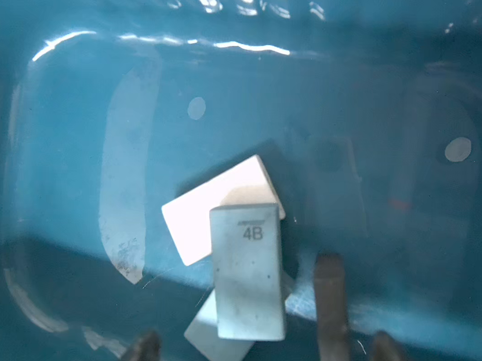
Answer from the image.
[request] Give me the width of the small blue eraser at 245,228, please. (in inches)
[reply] about 1.0 inches
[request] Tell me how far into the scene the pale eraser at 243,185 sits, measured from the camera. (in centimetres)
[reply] about 11.8 centimetres
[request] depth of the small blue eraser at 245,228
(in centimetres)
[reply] about 10.8 centimetres
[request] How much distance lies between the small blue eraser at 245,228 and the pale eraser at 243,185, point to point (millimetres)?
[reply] about 17 millimetres
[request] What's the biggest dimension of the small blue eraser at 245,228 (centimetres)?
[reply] about 4.6 centimetres
